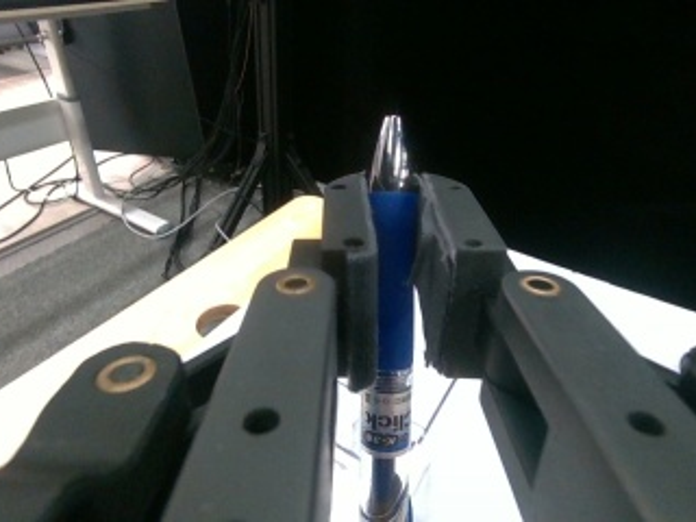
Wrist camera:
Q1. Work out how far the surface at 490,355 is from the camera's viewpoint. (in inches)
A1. 3.3 inches from the camera.

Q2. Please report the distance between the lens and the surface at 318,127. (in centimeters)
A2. Maybe 139.9 centimeters.

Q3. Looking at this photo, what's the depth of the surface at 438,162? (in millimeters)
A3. It's 1262 millimeters away.

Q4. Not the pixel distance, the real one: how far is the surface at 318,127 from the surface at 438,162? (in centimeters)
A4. 37.9 centimeters or so.

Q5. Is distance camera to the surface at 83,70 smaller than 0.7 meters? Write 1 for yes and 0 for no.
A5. 0

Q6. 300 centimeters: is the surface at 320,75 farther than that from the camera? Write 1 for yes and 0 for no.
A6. 0

